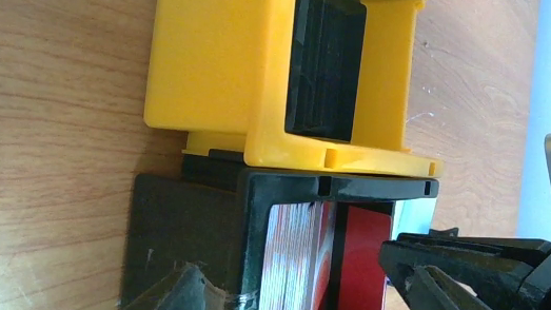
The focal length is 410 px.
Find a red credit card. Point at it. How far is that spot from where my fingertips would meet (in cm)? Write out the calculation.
Where the fingertips would meet: pixel (304, 292), depth ≈ 9.5 cm
Red credit card: pixel (369, 229), depth ≈ 24.0 cm
Forward = object depth − fingertip depth = 24.0 − 9.5 = 14.5 cm
Right of the fingertips ≈ 4.0 cm
Down from the fingertips ≈ 1.6 cm
Straight-line distance = √(forward² + right² + down²) = √(14.5² + 4.0² + 1.6²) = 15.1 cm
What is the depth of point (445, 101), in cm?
43.2
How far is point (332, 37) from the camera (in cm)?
24.3
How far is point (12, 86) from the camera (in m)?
0.13
